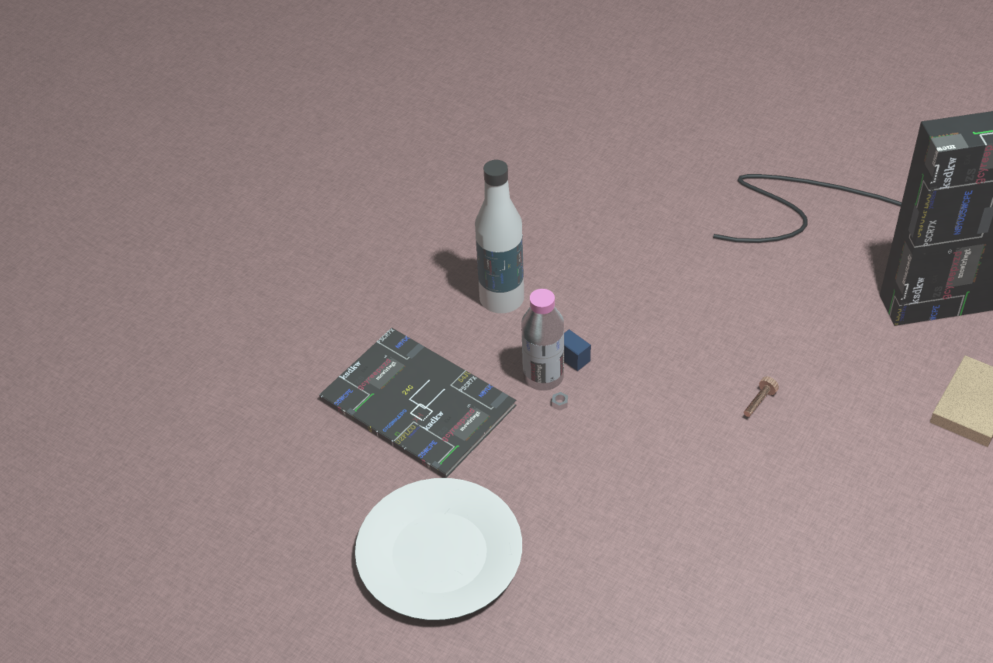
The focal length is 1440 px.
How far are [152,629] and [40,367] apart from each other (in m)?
0.44

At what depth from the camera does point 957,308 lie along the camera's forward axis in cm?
186.5

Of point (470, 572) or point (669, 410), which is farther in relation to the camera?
point (669, 410)

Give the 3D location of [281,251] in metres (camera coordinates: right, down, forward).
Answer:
(-0.300, -0.111, 2.002)

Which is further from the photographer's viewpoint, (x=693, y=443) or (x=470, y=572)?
(x=693, y=443)

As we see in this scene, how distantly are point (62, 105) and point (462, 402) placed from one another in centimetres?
88.7

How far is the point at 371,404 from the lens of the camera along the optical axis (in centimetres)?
180.0

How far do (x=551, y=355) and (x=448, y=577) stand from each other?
30.9cm

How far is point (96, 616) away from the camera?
162.3cm

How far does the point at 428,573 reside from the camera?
1.64 metres

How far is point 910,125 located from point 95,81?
1260mm

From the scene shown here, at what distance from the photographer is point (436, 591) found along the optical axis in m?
1.62

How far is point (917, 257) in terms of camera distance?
1.78 meters

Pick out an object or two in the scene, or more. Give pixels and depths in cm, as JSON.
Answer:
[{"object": "bottle", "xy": [499, 244], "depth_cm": 181.3}, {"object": "block", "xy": [576, 350], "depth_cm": 181.6}]

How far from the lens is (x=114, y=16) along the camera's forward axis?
238.7 cm

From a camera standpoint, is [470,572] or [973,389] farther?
[973,389]

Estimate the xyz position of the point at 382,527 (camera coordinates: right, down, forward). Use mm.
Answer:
(-134, 229, 1675)

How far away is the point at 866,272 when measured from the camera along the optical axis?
6.348 feet
